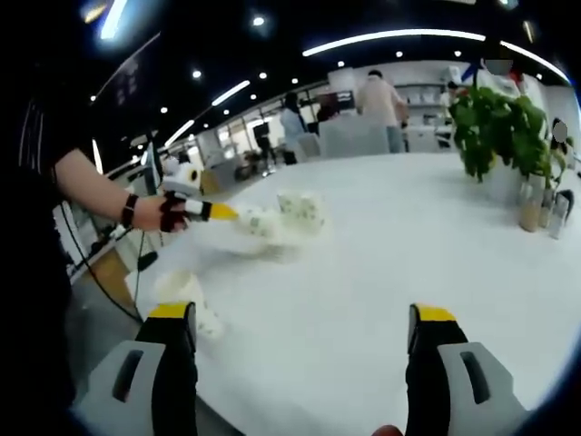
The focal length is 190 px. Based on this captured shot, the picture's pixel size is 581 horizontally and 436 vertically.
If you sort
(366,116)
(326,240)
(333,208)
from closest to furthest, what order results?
(326,240) < (333,208) < (366,116)

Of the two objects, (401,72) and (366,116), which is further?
(401,72)

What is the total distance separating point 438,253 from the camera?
0.256 m

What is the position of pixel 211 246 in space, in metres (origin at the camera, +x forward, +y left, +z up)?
(0.503, 0.249, -0.073)

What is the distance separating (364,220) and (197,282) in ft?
1.157

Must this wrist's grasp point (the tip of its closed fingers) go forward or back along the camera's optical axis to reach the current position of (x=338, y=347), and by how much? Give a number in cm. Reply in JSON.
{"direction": "forward", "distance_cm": 5.4}

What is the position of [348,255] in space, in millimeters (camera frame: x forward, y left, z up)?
(328, -84, -61)

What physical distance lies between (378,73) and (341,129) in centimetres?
169.9

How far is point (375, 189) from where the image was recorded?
560 millimetres

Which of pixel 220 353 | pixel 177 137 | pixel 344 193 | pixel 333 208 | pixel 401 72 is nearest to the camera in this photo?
pixel 220 353

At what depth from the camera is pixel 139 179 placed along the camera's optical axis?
4.047 metres

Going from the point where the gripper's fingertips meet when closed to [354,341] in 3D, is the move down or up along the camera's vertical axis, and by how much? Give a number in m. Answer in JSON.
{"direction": "down", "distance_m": 0.082}

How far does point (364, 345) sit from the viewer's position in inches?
6.87

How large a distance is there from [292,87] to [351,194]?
5.503m

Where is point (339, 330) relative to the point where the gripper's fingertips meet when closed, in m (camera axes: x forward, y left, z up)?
(0.076, -0.036, -0.077)

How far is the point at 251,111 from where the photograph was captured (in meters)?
4.825

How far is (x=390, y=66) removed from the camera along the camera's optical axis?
10.532ft

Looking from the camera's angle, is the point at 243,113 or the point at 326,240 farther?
the point at 243,113

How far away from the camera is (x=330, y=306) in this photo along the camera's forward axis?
0.241 metres

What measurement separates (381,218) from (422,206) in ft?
0.381

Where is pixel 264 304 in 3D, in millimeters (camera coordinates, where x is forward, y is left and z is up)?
(272, 54, -128)

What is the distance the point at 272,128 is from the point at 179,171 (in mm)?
5330

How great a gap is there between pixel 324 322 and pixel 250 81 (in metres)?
5.191

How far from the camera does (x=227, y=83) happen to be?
3520 millimetres

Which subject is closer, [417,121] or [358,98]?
[358,98]

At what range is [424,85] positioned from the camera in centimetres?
300.8

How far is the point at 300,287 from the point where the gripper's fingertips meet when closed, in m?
0.168
